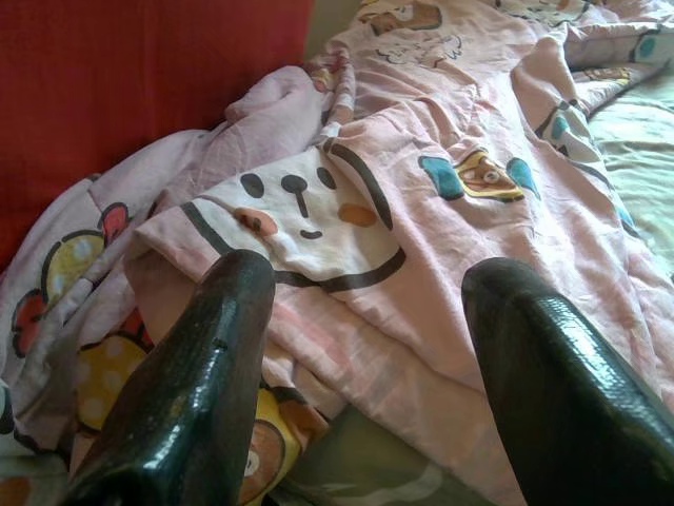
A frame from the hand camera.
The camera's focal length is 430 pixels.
Out of point (460, 21) and point (223, 16), which one is the farther away?
Answer:
Probably point (460, 21).
what is distance of point (463, 51) to the camera
Answer:
It's about 70.9cm away.
What is the depth value of point (77, 98)?
Answer:
Maybe 30.3cm.
